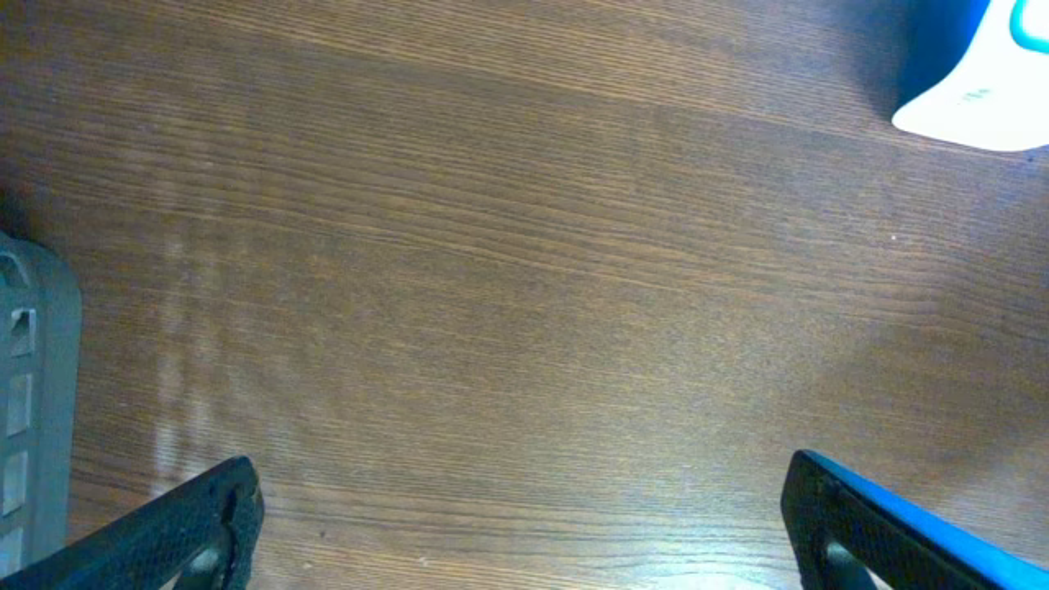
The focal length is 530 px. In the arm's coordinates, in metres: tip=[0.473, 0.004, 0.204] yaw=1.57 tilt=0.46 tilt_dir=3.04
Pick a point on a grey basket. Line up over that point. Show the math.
Grey basket: at (38, 284)
Spot straight below the gripper: (507, 356)
Gap right in the picture ≈ -0.234 m
Gap up in the picture ≈ 0.039 m
Picture right, in the arm's axes = (cos(yaw), sin(yaw)) = (cos(1.57), sin(1.57)) = (0.001, 1.000)
Picture up, in the arm's axes = (-sin(yaw), cos(yaw)) = (-1.000, 0.001)
Move = gap right · picture right + gap up · picture up = -0.234 · (0.001, 1.000) + 0.039 · (-1.000, 0.001) = (-0.039, -0.234) m
Goal = tip + move = (0.473, 0.004) + (-0.039, -0.234) = (0.434, -0.230) m
Distance to move = √((-0.039)² + (-0.234)²) = 0.237 m
Already lined up (within 0.02 m)? 0.237 ≥ 0.02, so no
